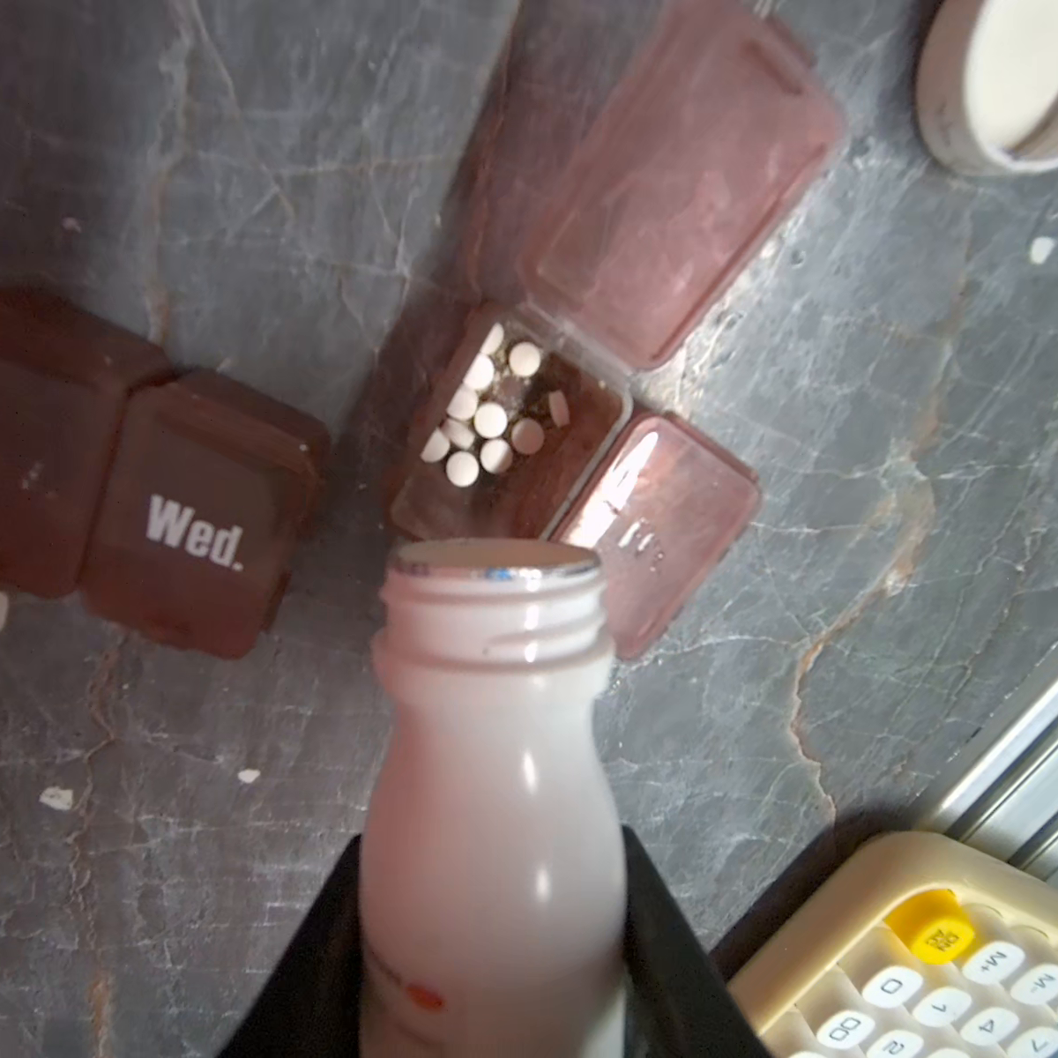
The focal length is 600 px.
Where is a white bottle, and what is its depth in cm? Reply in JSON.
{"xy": [493, 853], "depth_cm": 6.4}
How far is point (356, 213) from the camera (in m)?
0.100
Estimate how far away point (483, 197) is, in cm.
10.1
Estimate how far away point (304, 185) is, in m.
0.097
